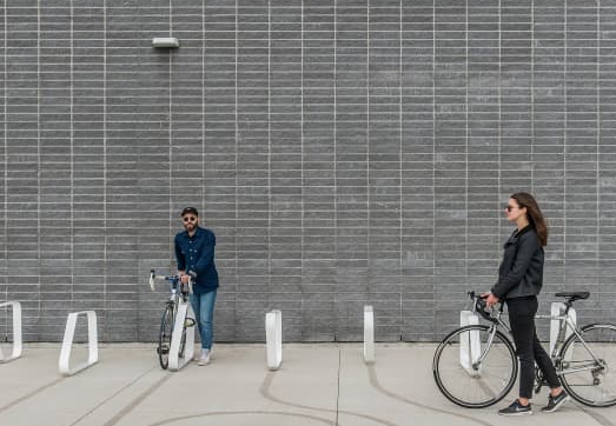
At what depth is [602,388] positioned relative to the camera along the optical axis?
7449mm

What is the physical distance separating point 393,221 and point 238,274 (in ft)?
7.27

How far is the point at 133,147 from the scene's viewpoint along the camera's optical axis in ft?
36.9

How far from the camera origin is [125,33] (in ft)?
37.0

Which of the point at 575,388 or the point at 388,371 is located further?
the point at 388,371

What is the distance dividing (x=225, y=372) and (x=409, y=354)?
7.94 feet

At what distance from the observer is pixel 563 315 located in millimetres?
7458

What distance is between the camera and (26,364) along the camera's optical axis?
32.0 feet

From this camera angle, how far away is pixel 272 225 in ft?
36.6

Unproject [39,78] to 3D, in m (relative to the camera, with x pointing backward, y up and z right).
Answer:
(-11.34, 1.84, -3.66)

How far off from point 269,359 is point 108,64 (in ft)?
15.8

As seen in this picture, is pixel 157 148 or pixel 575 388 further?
pixel 157 148

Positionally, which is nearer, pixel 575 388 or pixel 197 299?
pixel 575 388

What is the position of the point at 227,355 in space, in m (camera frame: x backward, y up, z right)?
(-10.27, -1.78, -0.99)

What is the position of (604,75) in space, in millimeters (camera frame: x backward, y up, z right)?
(-11040, 1861, 4024)

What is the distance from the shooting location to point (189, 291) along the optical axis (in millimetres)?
9738

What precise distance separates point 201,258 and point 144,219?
1.98m

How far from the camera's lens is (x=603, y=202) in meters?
11.0

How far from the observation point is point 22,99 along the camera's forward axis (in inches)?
447

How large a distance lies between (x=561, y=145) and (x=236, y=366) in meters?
5.26

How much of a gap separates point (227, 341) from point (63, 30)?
4.80 meters

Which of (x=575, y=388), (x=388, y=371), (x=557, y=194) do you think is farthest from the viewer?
(x=557, y=194)

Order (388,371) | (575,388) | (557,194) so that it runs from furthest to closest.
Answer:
(557,194), (388,371), (575,388)
